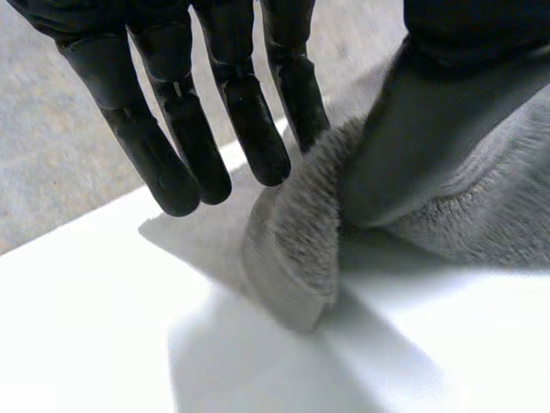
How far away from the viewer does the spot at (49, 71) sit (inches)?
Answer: ~19.6 in.
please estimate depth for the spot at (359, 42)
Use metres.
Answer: ~0.682 m.
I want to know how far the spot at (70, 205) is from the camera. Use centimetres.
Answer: ~55.6 cm.
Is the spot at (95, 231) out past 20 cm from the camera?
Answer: Yes.
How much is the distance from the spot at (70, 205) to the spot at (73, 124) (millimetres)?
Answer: ~132 mm.
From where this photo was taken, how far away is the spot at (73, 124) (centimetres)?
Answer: ~52.8 cm.
